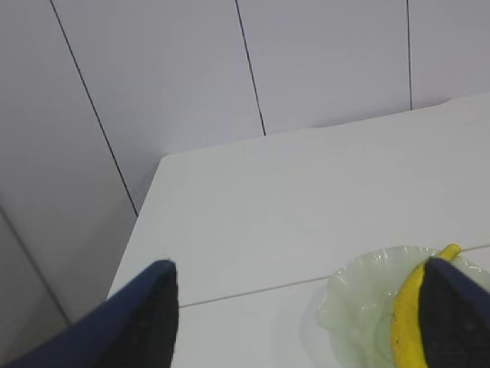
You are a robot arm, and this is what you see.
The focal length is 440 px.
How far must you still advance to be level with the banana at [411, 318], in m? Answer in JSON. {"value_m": 0.317}
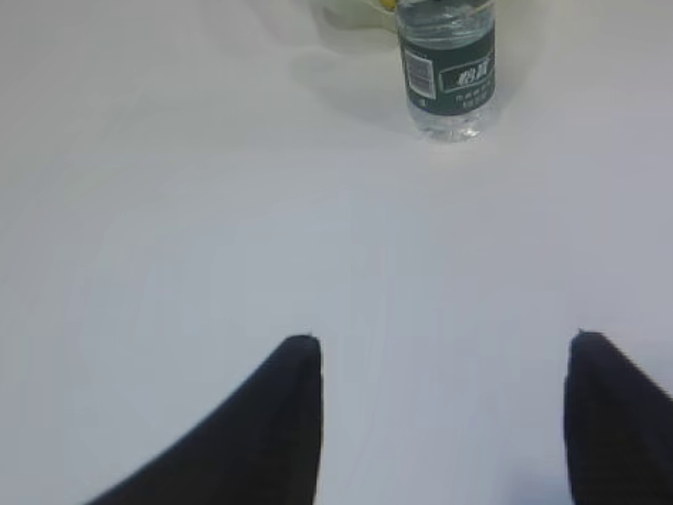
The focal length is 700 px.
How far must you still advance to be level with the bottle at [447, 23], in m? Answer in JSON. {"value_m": 0.307}
